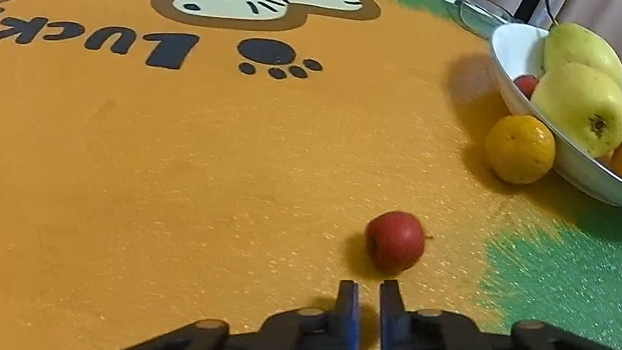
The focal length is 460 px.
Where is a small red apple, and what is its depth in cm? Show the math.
Position in the image: (397, 239)
Edge pixels: (368, 254), (422, 227)
Size in the image = √((422 − 368)² + (254 − 227)²) = 60 px
Real size ≈ 2.4 cm
Distance = focal length × real size / size in the image = 460 × 2.4 / 60 = 18.4 cm
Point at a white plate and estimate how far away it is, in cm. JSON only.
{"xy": [517, 45], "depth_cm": 35.0}
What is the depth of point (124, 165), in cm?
17.9
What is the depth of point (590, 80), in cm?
24.5
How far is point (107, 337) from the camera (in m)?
0.129
